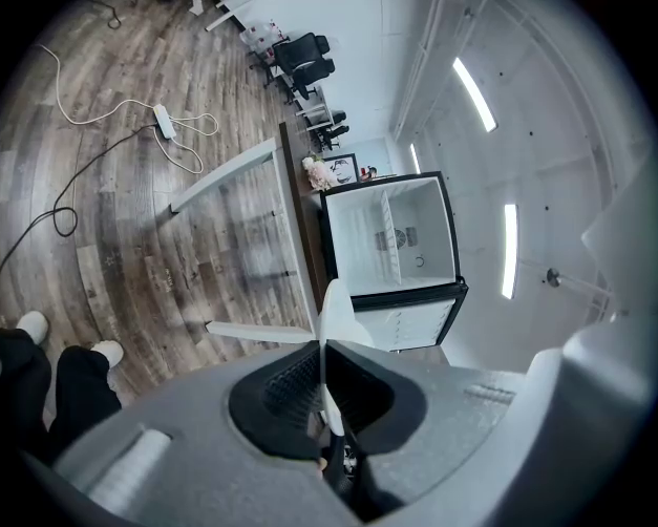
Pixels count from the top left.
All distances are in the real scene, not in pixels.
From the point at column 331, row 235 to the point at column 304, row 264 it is 152 millimetres.
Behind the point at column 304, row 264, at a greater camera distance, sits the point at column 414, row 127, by 3706 millimetres.
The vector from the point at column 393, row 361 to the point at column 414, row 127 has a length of 7045 millimetres.
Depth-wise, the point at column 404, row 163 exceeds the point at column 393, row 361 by 4498 millimetres.
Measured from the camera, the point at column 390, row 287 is 539 millimetres away.
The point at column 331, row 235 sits 567 millimetres from the camera.
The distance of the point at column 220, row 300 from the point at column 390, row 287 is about 994 millimetres.
